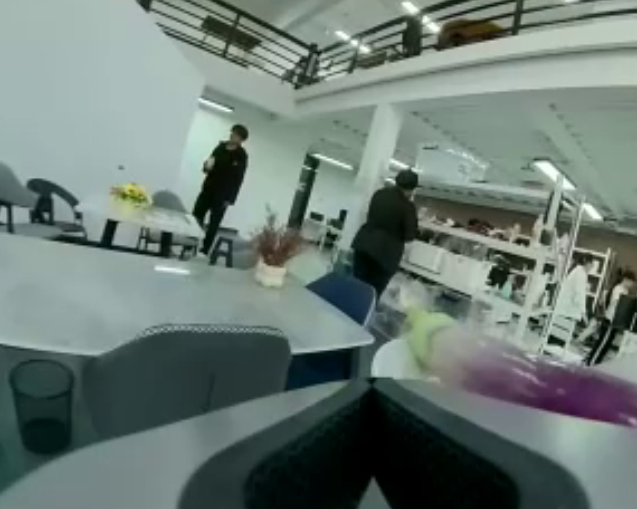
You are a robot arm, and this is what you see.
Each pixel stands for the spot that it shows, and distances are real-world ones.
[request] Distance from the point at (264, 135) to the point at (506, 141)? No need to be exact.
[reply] approximately 14 feet
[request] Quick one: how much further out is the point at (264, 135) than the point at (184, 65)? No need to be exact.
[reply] approximately 10 feet
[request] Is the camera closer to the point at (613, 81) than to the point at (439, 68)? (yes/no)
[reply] yes
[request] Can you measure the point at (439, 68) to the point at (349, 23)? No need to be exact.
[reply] approximately 18 feet
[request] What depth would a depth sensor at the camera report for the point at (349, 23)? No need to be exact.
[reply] approximately 22 feet
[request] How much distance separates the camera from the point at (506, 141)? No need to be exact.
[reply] approximately 14 feet
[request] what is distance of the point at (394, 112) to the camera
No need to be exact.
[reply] approximately 11 feet
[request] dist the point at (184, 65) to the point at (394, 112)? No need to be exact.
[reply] approximately 8 feet
